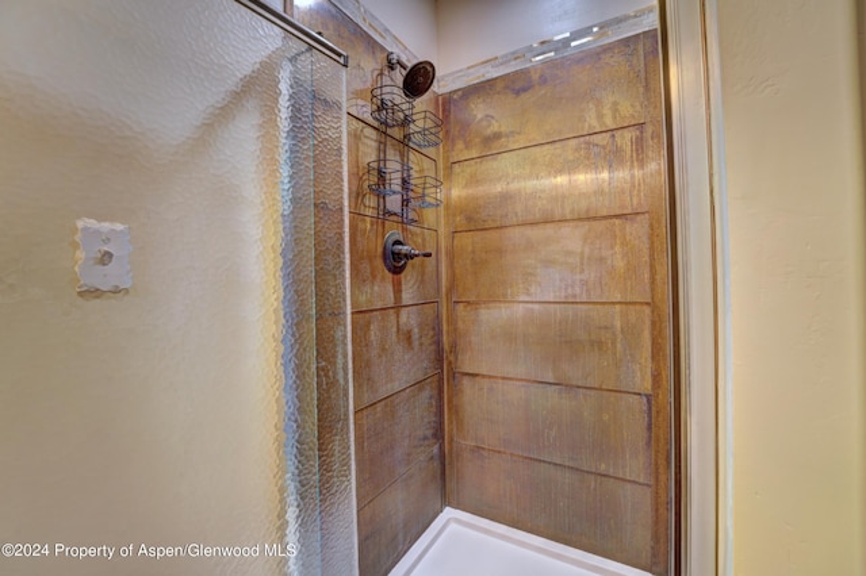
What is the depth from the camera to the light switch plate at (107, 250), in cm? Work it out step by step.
Edge pixels: (103, 221), (103, 292)
True size across the line of sight: about 13.1 cm
Size in the image = 292 - 221 = 71 px
Focal length: about 330 px
Distance from the camera = focal length * true size / size in the image = 330 * 13.1 / 71 = 60.9 cm
